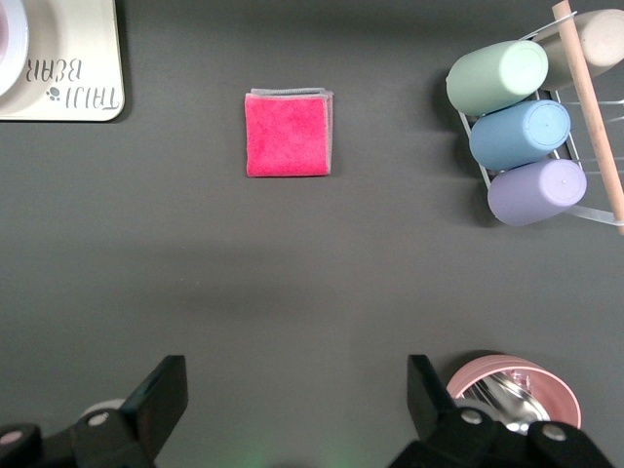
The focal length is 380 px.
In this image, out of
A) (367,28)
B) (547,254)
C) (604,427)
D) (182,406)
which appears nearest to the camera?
(182,406)

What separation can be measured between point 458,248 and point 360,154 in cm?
20.9

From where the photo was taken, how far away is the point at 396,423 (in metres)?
0.649

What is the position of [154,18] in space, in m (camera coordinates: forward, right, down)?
(0.522, -0.224, -0.304)

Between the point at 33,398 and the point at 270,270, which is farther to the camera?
the point at 33,398

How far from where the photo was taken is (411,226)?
0.574m

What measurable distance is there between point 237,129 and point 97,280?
1.109ft

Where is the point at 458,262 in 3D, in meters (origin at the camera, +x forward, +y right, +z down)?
(0.584, 0.223, 0.042)

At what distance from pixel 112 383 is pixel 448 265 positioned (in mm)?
601

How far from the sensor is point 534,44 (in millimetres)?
374

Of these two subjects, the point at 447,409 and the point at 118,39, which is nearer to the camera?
the point at 447,409

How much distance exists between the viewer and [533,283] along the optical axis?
588 millimetres

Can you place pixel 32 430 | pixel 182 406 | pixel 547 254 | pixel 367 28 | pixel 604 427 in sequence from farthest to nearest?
1. pixel 604 427
2. pixel 547 254
3. pixel 367 28
4. pixel 182 406
5. pixel 32 430

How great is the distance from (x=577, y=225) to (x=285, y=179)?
44.8 centimetres

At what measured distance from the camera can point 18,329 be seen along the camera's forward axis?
634 millimetres

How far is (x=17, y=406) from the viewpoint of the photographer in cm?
66.6

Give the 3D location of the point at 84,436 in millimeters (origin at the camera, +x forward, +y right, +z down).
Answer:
(101, -62, 54)

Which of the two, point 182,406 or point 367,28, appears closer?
point 182,406

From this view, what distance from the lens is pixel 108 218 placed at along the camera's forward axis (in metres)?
0.587

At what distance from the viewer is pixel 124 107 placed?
0.549 m

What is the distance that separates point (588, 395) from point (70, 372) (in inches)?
34.77

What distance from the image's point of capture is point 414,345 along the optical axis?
617 mm

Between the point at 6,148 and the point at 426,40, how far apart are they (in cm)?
64.1
